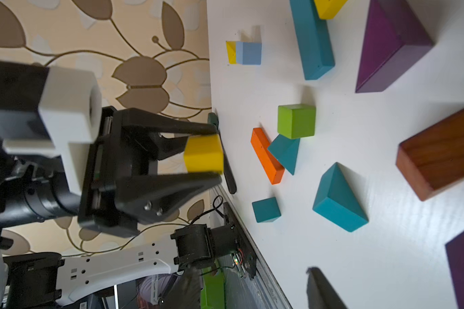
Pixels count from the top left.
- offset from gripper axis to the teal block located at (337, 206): Right 75 millimeters, down 39 millimeters.
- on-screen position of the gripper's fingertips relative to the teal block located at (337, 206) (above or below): Below.
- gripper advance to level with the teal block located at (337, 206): 95 millimeters.
